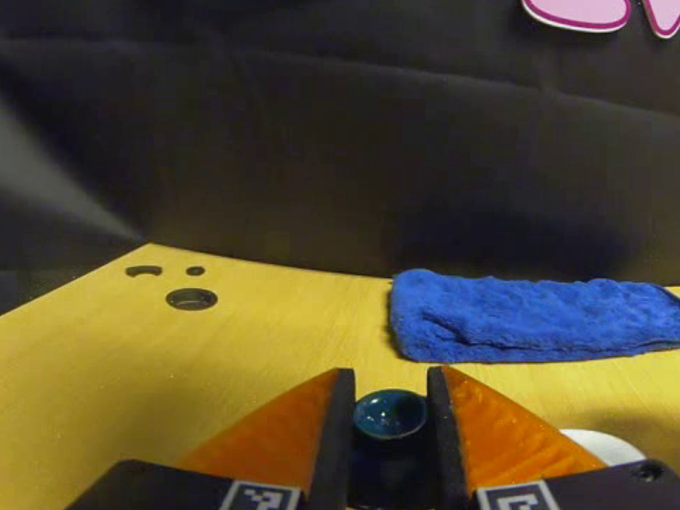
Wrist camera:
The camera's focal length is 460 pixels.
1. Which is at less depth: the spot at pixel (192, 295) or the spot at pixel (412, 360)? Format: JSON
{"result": "spot at pixel (412, 360)"}
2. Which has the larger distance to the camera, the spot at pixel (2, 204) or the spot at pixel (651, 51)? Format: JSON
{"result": "spot at pixel (2, 204)"}
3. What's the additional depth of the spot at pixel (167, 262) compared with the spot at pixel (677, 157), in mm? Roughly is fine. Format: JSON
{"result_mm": 183}
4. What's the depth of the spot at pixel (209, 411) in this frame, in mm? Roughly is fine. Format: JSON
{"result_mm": 294}
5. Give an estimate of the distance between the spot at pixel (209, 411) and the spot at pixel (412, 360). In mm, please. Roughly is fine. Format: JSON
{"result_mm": 179}
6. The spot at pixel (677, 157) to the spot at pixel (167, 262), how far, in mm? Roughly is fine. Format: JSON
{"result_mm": 631}
